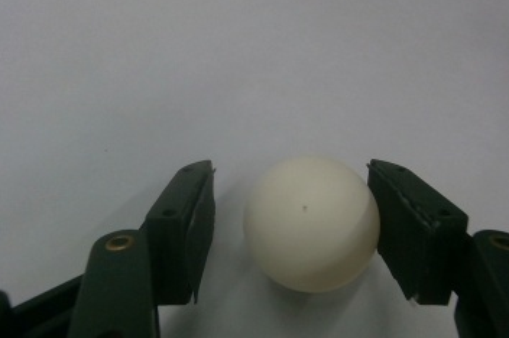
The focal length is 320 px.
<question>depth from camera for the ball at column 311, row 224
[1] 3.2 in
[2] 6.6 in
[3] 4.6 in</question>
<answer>[1] 3.2 in</answer>
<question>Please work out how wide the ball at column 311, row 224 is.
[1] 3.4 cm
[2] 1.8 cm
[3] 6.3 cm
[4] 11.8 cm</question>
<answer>[1] 3.4 cm</answer>
